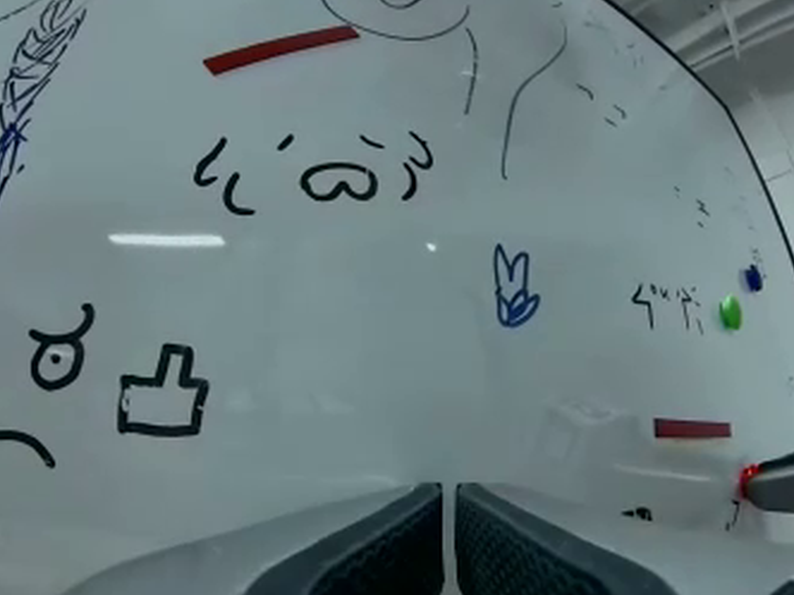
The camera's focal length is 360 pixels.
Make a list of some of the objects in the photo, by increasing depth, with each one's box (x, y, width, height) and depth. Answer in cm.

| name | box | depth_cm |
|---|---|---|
| red magnetic strip | [203, 26, 156, 50] | 12.4 |
| red magnetic strip | [653, 418, 79, 22] | 17.6 |

